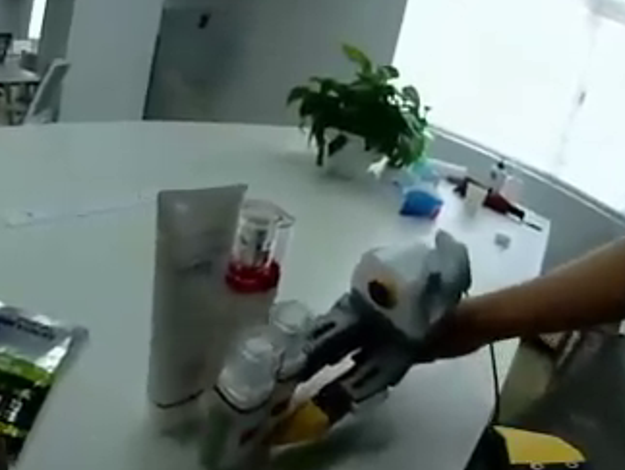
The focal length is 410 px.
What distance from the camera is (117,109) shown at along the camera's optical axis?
9.203 feet

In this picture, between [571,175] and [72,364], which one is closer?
[72,364]

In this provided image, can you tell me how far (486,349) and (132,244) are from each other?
492 millimetres

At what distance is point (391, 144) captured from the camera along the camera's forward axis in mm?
1060

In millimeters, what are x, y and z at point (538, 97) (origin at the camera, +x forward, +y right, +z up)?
(2062, 1364, 803)

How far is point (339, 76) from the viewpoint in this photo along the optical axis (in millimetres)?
2703

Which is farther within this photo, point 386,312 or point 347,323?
point 347,323

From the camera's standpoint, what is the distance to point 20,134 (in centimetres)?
79.1

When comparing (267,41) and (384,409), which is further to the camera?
(267,41)

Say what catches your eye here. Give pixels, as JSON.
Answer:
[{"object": "window", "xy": [531, 29]}]

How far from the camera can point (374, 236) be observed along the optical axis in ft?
2.527

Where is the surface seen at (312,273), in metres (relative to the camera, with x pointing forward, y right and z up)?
(0.562, 0.000, -0.053)

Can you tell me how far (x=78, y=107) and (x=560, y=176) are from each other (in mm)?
3249

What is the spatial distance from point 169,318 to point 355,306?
16.2cm

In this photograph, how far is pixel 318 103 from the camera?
109.2 centimetres

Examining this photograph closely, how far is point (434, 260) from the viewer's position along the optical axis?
11.33 inches

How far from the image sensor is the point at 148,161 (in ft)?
2.699

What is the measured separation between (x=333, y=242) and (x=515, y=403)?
1536 mm
